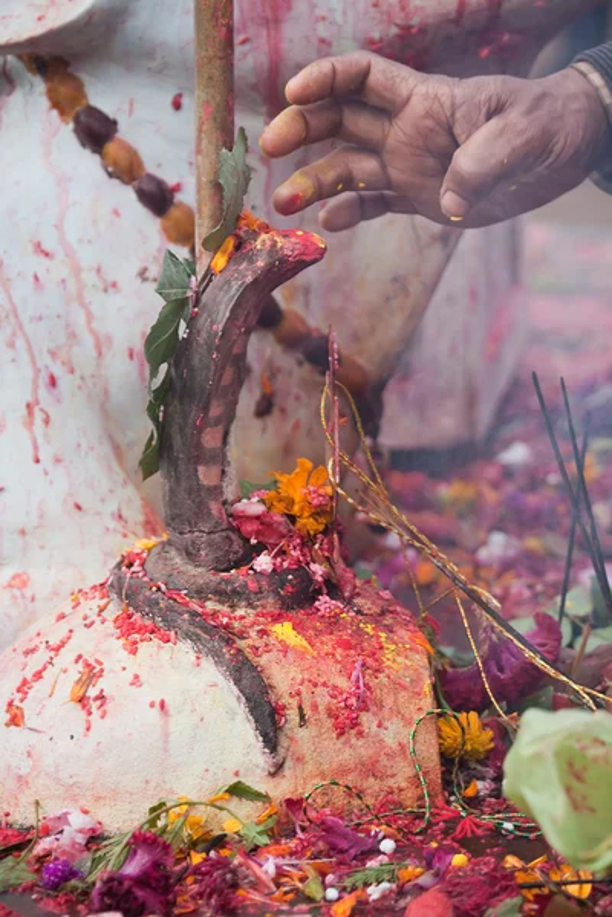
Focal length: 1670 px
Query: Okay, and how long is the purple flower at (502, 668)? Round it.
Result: about 0.08 metres
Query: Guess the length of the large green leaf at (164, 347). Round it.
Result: about 0.13 metres
